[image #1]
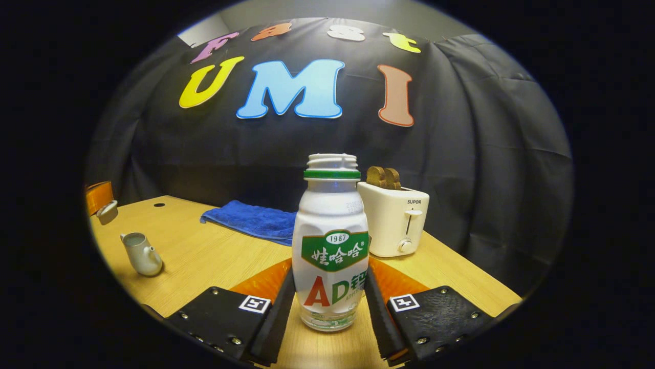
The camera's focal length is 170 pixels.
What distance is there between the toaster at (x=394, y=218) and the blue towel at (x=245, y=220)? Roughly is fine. 0.36 m.
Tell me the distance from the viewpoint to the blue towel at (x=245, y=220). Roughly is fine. 0.39 m.
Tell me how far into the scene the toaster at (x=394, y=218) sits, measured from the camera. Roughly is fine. 0.29 m.
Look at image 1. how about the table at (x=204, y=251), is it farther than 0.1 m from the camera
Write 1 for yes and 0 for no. 1
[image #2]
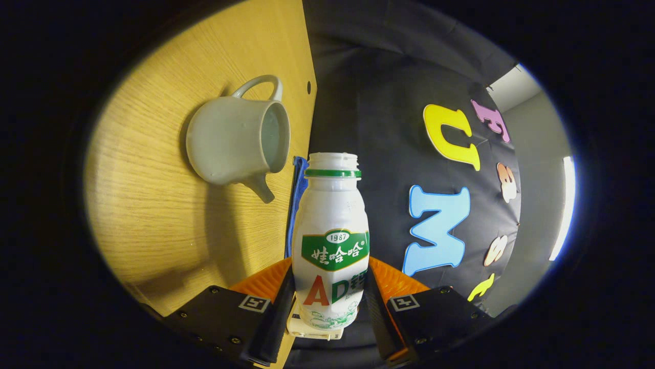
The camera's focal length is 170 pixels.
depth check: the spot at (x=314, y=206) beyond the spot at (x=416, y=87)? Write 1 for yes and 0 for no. 0
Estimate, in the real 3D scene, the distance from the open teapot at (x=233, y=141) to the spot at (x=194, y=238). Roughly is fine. 0.12 m.
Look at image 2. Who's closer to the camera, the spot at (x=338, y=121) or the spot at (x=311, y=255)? The spot at (x=311, y=255).
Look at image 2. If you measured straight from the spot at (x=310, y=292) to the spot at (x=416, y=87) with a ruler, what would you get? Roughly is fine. 0.79 m.
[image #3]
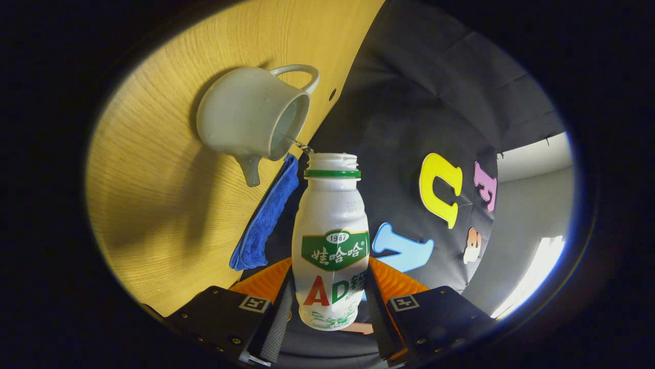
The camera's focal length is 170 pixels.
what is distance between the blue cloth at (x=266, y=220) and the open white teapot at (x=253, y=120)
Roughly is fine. 0.35 m.
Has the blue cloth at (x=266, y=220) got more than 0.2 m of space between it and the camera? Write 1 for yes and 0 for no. 1
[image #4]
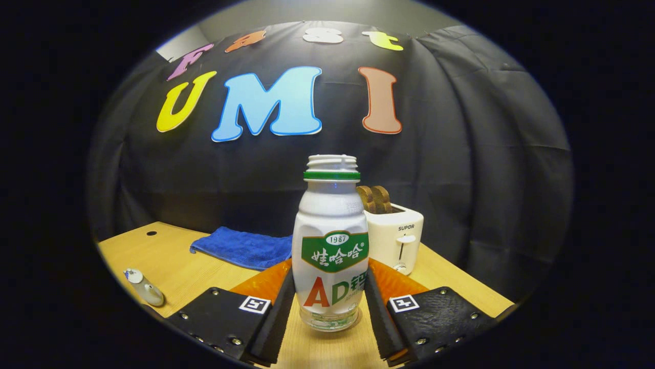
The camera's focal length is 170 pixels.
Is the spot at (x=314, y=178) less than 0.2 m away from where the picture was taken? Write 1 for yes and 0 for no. 1
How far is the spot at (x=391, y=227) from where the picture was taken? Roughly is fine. 0.25 m.
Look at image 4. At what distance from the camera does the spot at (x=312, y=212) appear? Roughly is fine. 0.10 m.
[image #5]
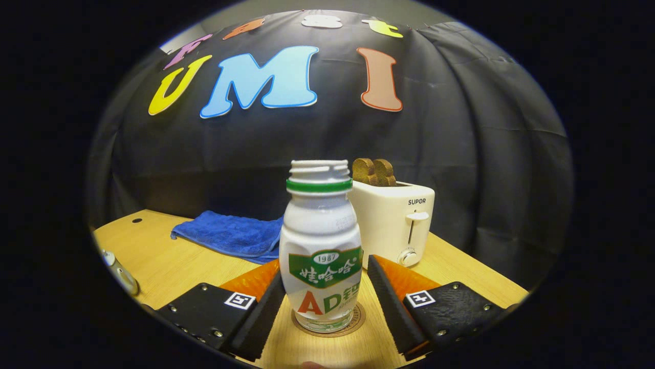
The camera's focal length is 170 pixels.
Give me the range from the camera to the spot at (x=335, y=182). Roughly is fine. 0.09 m.
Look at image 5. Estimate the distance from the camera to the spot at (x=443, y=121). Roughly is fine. 0.40 m.
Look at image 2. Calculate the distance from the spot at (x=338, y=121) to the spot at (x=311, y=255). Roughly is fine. 0.56 m.
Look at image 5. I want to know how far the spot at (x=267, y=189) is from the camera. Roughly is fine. 0.41 m.
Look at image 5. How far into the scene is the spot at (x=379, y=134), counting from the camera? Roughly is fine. 0.42 m.
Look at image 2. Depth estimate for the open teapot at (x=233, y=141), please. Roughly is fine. 0.08 m.
